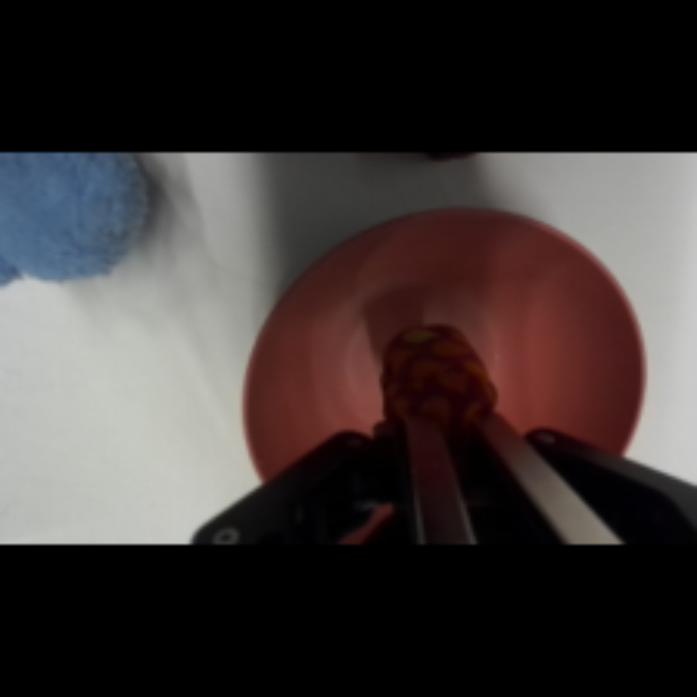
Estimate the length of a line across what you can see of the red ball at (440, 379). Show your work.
Real size ~ 3.8 cm
Edge pixels: (384, 365), (495, 394)
Apparent size = sqrt((495 - 384)**2 + (394 - 365)**2) = 115 px
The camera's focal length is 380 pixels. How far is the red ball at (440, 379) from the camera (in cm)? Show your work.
Depth = focal length * real size / apparent size = 380 * 3.8 / 115 = 12.6 cm
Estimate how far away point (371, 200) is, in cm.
18.9
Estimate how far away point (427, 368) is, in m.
0.124
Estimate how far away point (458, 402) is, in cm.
11.5
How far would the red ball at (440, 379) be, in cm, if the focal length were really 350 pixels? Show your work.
Depth = focal length * real size / apparent size = 350 * 3.8 / 115 = 11.6 cm
